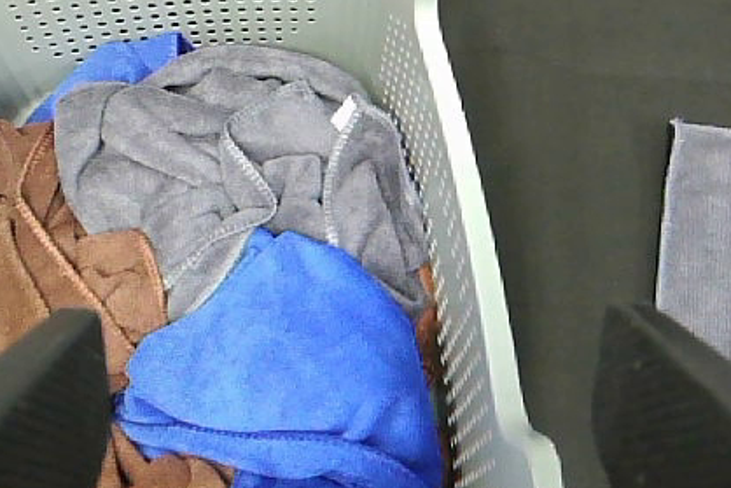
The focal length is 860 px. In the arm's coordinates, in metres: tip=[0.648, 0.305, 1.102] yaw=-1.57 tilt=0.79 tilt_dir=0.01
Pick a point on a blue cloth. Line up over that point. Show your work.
Blue cloth: pixel (289, 380)
Where the gripper would land: (338, 483)
Error right in the picture ≈ -0.024 m
Error up in the picture ≈ 0.047 m
Picture right, in the arm's axes = (cos(yaw), sin(yaw)) = (cos(-1.57), sin(-1.57)) = (0.001, -1.000)
Picture up, in the arm's axes = (-sin(yaw), cos(yaw)) = (1.000, 0.001)
Move = error right * picture right + error up * picture up = -0.024 * (0.001, -1.000) + 0.047 * (1.000, 0.001) = (0.047, 0.024) m
Target = tip + move = (0.648, 0.305) + (0.047, 0.024) = (0.695, 0.329) m
Distance to move = sqrt(0.047^2 + 0.024^2) = 0.053 m
Lined up before moving (within 0.02 m)? 0.053 >= 0.02, so no
